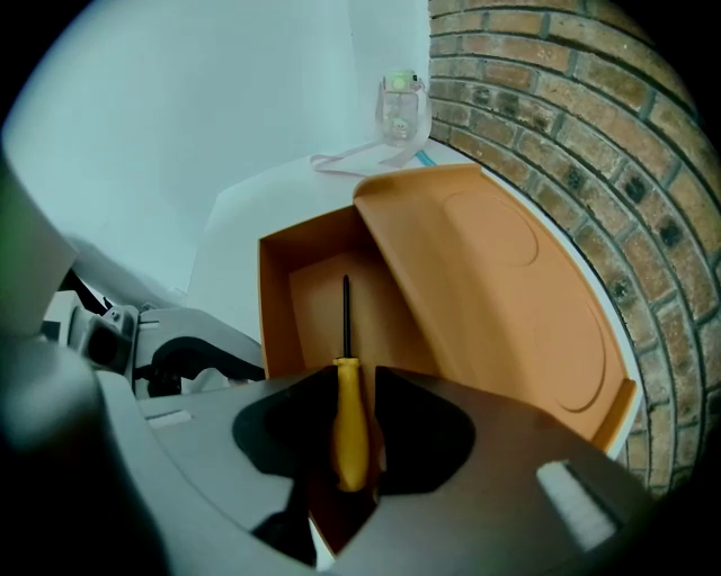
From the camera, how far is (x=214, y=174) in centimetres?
31.3

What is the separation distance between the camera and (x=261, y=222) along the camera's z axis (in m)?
0.242

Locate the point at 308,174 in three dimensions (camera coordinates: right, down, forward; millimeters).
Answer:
(-101, -226, 304)

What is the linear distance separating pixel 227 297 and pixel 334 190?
0.227 metres

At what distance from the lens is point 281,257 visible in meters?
0.160

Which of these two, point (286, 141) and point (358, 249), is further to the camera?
point (286, 141)

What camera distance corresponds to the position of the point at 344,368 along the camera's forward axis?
0.103 metres

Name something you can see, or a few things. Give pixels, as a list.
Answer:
- small white inset (575,494)

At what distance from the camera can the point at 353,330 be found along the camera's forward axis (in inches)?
5.71

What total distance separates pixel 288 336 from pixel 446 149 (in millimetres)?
526

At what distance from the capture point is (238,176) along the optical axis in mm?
340

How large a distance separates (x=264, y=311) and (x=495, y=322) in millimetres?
138

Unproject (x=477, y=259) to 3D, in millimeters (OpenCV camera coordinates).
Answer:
(75, -16, 92)

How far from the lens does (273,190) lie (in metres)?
0.290

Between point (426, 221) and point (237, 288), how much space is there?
0.216m

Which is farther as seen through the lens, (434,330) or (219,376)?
(219,376)

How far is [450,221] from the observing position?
10.9 cm

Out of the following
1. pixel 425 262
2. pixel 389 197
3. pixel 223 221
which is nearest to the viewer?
pixel 425 262
